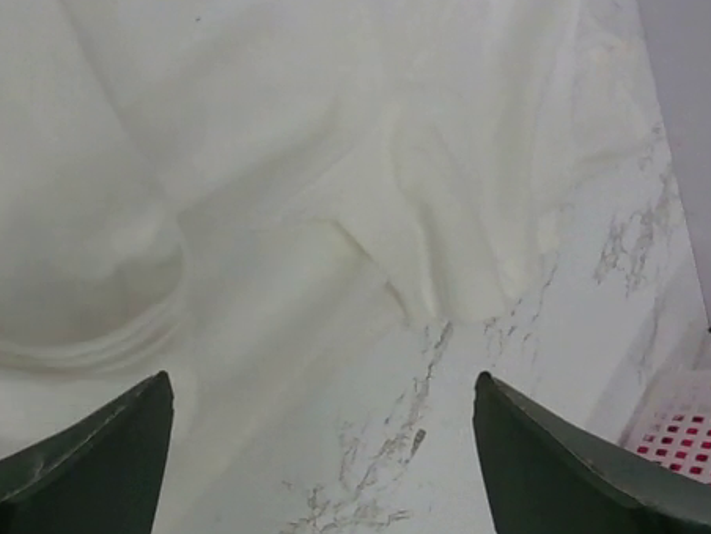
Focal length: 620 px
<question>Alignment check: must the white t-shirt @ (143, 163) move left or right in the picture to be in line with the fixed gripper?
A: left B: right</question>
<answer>B</answer>
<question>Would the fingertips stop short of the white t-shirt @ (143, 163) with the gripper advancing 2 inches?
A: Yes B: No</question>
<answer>A</answer>
